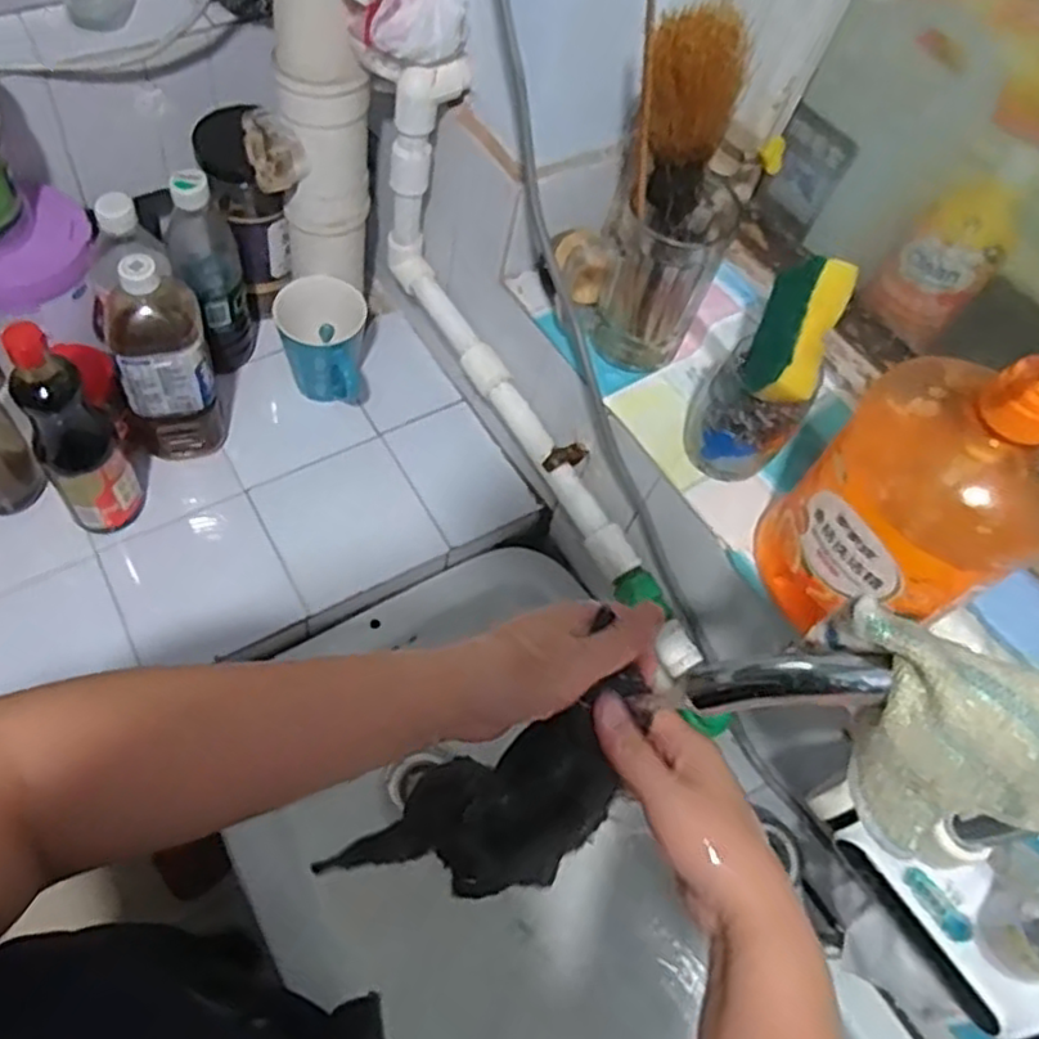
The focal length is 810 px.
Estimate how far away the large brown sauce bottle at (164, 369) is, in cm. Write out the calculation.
Edges: (135, 252), (184, 459)
Actual span ≈ 19.1 cm
Apparent span = √((184 − 135)² + (459 − 252)²) = 213 px
Depth = focal length × actual span / apparent span = 810 × 19.1 / 213 = 72.6 cm
